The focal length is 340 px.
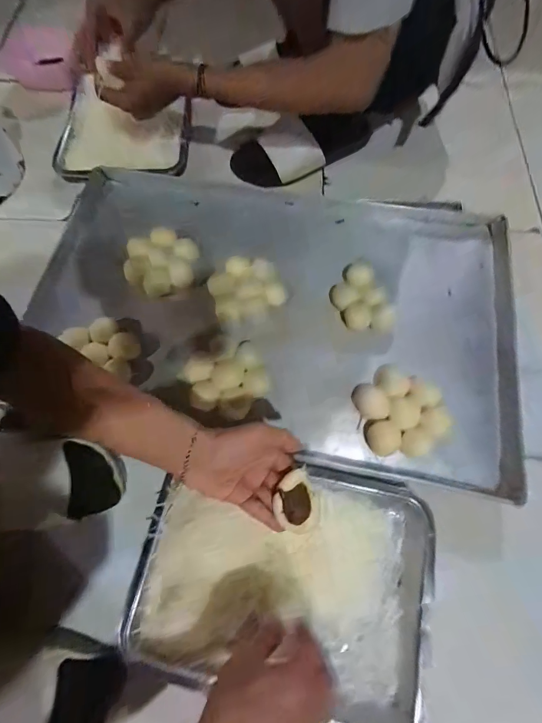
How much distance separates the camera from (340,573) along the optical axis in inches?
16.53

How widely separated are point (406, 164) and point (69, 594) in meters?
0.878

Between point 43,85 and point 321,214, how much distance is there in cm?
71.0

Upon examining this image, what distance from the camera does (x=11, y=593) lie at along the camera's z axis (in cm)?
40.7

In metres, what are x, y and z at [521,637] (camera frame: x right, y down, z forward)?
(0.293, 0.324, 0.409)

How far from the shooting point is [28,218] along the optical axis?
0.656 metres

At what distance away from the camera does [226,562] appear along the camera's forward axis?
0.417 meters

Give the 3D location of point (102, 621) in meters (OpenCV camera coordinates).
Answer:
(-0.215, 0.330, 0.433)

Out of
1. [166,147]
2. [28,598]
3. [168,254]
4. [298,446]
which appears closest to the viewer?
[298,446]

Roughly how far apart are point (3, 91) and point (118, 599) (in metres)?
1.072

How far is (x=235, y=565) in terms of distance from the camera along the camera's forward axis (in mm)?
416

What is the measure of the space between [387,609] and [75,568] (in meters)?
0.395

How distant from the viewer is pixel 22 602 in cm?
40.8

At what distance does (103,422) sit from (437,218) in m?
0.586

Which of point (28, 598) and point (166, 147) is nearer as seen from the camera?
point (28, 598)

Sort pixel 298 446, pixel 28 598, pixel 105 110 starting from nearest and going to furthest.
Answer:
pixel 298 446, pixel 28 598, pixel 105 110

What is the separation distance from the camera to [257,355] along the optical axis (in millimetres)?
494

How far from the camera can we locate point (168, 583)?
40.8 centimetres

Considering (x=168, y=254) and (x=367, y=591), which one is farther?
(x=168, y=254)

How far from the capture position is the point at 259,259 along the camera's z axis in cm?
52.8

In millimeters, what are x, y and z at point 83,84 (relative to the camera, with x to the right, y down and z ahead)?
(-400, -592, 718)

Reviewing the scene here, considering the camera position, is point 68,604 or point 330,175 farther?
point 330,175

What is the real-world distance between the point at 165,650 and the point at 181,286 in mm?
481
